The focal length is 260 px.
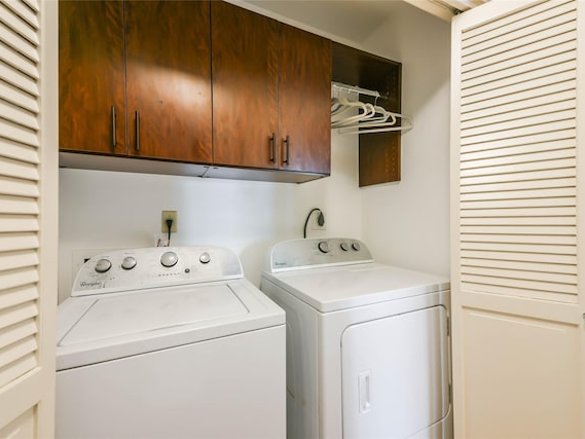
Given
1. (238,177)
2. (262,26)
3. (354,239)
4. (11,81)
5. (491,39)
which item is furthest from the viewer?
(354,239)

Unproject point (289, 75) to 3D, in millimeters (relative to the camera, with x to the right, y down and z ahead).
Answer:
(-15, -759, 1368)

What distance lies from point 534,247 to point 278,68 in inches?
54.8

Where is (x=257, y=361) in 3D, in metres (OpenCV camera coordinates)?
(-0.12, 0.48, 0.88)

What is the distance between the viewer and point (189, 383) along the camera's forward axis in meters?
0.80

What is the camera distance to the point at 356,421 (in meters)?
1.07

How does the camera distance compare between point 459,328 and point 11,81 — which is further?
point 459,328

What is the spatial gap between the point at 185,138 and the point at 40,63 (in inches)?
22.8

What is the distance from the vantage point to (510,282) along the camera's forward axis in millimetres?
1068

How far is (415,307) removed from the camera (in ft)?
4.00

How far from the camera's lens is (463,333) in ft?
3.94

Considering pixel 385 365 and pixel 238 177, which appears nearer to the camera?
pixel 385 365

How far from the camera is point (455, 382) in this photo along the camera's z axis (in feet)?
4.00

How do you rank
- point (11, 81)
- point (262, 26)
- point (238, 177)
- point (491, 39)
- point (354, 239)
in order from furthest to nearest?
1. point (354, 239)
2. point (238, 177)
3. point (262, 26)
4. point (491, 39)
5. point (11, 81)

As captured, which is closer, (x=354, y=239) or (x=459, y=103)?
(x=459, y=103)

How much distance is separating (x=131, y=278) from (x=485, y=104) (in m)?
1.75

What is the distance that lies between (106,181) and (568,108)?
2.06m

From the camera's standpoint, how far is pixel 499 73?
1.06m

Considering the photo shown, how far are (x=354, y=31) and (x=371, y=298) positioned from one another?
2.05 m

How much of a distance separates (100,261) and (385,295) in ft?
4.31

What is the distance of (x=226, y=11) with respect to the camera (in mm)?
1226

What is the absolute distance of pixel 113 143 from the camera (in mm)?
1028

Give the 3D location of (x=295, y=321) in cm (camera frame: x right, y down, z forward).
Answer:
(1, 46, 118)
